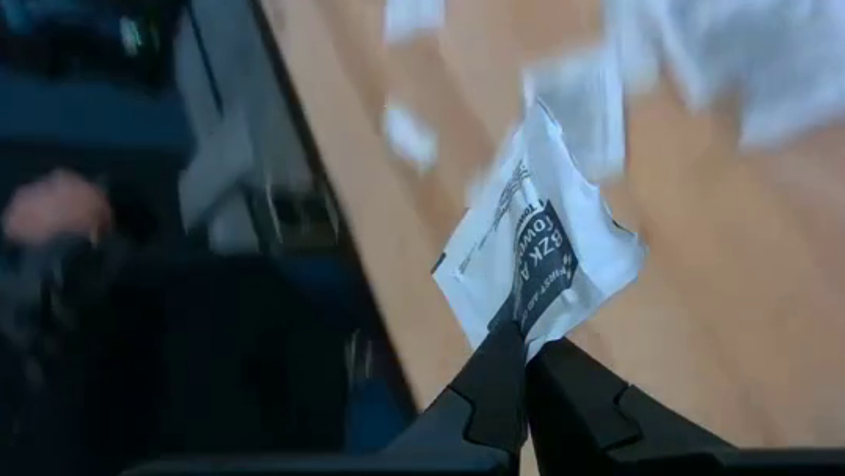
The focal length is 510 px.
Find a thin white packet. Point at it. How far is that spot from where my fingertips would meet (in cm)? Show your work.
Where the fingertips would meet: at (534, 350), depth ≈ 10.9 cm
Thin white packet: at (572, 82), depth ≈ 23.3 cm
Forward = object depth − fingertip depth = 23.3 − 10.9 = 12.4 cm
Right of the fingertips ≈ 3.0 cm
Down from the fingertips ≈ -10.0 cm
Straight-line distance = √(forward² + right² + down²) = √(12.4² + 3.0² + (-10.0)²) = 16.2 cm
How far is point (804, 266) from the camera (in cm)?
17.6
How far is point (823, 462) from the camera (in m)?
0.035
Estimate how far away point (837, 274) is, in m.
0.169
